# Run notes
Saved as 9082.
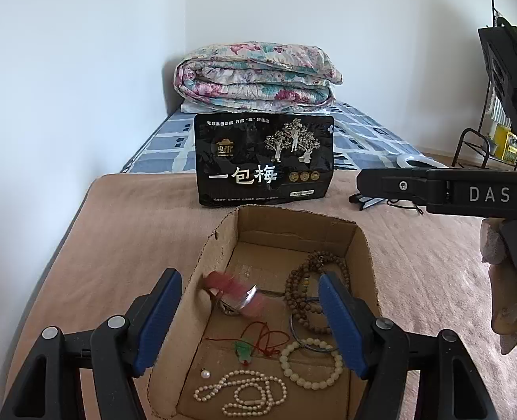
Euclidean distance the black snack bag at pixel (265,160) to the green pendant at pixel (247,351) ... 28.1 centimeters
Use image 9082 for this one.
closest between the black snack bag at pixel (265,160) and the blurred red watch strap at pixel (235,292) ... The blurred red watch strap
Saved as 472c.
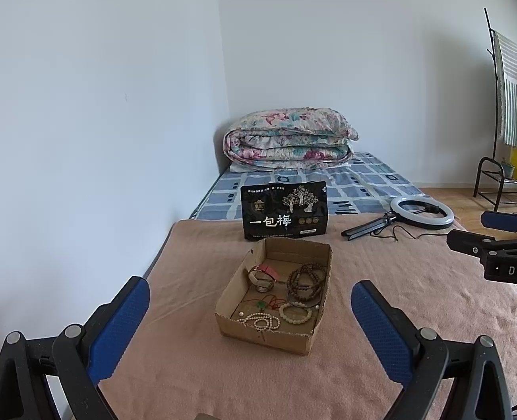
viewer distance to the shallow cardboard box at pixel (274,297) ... 46.8 centimeters
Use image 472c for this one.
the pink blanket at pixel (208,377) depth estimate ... 31.1 centimeters
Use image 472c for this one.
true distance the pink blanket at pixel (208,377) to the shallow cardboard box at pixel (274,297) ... 20.9 centimeters
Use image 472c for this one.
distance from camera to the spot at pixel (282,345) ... 34.0 centimeters
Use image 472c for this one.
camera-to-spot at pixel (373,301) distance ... 9.4 centimeters
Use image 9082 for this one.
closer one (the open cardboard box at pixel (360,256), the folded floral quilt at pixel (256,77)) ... The open cardboard box
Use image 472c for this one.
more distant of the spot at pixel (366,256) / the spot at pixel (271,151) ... The spot at pixel (271,151)
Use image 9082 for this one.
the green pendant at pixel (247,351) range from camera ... 20.8 centimeters
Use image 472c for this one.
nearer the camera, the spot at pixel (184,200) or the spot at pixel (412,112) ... The spot at pixel (184,200)
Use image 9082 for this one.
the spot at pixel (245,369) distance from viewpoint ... 19.3 centimeters
